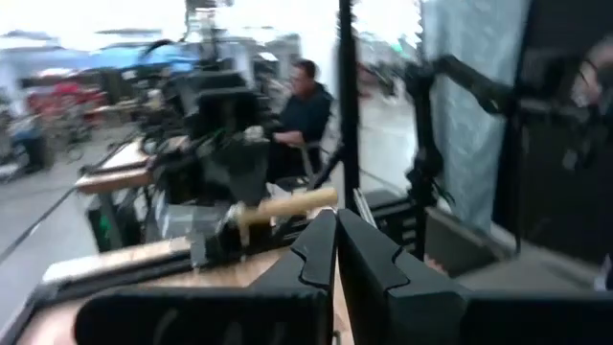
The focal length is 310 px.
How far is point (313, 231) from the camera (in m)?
0.09
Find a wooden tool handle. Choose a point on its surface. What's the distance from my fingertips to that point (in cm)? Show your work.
Where the fingertips would meet: pixel (337, 229), depth ≈ 11.0 cm
Wooden tool handle: pixel (252, 216), depth ≈ 30.4 cm
Ahead = object depth - fingertip depth = 30.4 - 11.0 = 19.4 cm
Right of the fingertips ≈ -6.5 cm
Down from the fingertips ≈ 2.1 cm
Straight-line distance = √(ahead² + right² + down²) = √(19.4² + (-6.5)² + 2.1²) = 20.6 cm
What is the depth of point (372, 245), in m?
0.08
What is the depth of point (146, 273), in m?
0.74
